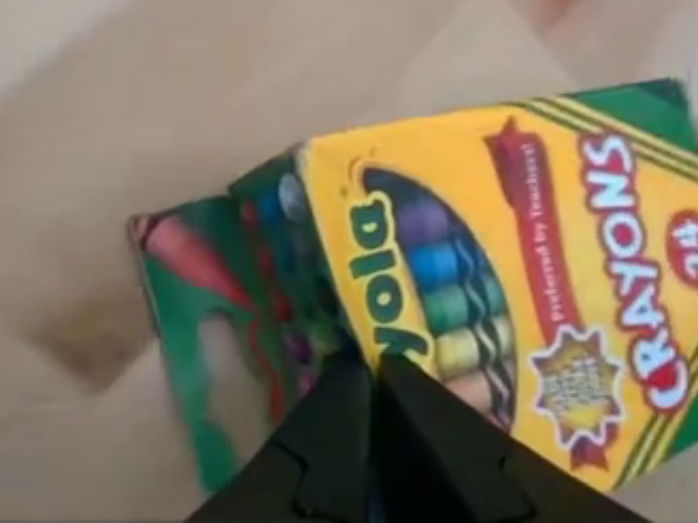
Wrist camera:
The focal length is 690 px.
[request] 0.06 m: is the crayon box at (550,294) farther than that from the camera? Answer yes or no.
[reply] yes
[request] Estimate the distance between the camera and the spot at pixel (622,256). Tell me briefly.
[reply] 0.132 m from the camera.
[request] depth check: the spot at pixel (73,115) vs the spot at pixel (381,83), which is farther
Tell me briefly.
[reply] I'd go with the spot at pixel (381,83).
